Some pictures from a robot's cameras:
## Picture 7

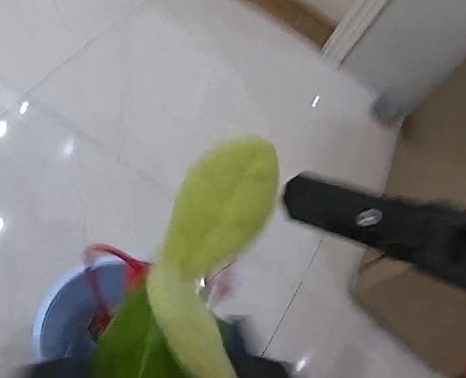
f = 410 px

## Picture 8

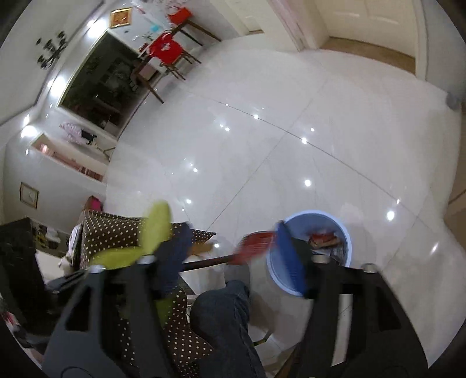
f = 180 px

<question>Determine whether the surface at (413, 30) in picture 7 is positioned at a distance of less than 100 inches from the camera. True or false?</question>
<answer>True.</answer>
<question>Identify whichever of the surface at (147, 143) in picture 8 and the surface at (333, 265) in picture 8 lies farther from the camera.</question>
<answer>The surface at (147, 143) in picture 8 sits farther back.</answer>
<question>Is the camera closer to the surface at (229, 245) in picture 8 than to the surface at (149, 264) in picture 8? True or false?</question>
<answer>False.</answer>
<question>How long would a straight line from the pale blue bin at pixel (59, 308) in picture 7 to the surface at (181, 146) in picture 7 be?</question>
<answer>Close to 21.9 inches.</answer>
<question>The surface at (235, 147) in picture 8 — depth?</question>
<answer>44.9 inches or so.</answer>
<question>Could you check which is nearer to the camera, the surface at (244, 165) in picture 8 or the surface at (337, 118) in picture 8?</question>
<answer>the surface at (337, 118) in picture 8</answer>
